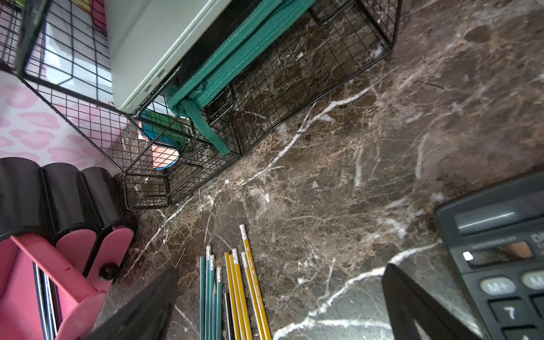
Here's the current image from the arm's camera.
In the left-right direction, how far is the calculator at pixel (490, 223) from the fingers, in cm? From here, 14.7 centimetres right.
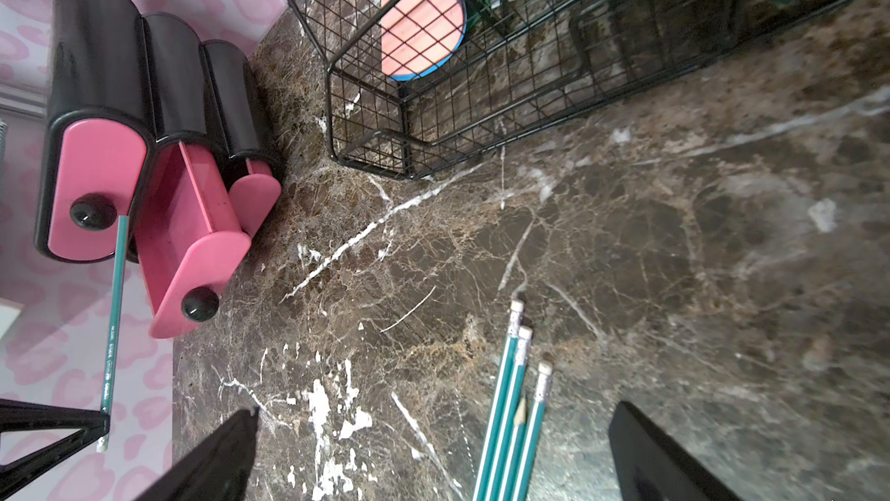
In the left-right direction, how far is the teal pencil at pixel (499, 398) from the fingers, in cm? From here, 4.4 centimetres right.
